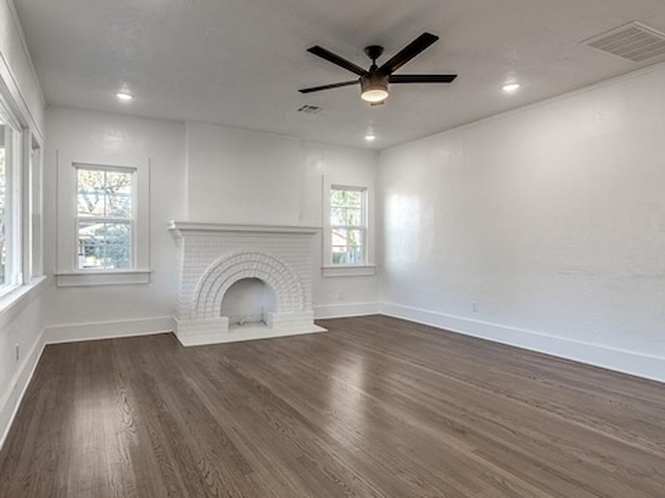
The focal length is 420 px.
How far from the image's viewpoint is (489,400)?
3231mm

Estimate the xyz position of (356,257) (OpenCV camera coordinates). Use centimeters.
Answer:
(41, 14, 713)

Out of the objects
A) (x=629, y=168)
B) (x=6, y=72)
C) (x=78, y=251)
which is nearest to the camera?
(x=6, y=72)

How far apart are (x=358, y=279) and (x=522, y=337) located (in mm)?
2865

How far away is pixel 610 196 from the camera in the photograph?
3.99 metres

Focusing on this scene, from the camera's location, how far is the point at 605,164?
401 centimetres

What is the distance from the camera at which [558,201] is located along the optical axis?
445 centimetres

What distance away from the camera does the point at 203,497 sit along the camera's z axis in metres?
2.02

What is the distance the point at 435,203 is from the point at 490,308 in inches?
66.6

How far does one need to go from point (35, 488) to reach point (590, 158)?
4.95 meters

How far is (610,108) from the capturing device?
3.95 meters

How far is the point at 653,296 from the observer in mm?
3686

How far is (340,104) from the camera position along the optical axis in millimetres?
4745

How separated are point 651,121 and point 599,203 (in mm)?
825

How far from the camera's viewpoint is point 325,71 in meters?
3.80

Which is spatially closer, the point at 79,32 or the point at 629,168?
the point at 79,32

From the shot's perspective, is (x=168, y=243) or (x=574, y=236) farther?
(x=168, y=243)

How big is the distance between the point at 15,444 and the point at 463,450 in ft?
8.58

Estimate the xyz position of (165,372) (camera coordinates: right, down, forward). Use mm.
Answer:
(-1514, 1127, 3907)

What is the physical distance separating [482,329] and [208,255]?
141 inches

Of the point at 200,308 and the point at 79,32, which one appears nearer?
the point at 79,32

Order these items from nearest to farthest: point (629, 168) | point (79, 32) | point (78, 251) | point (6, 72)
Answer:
point (6, 72), point (79, 32), point (629, 168), point (78, 251)

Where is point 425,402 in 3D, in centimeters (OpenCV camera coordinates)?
(71, 116, 318)
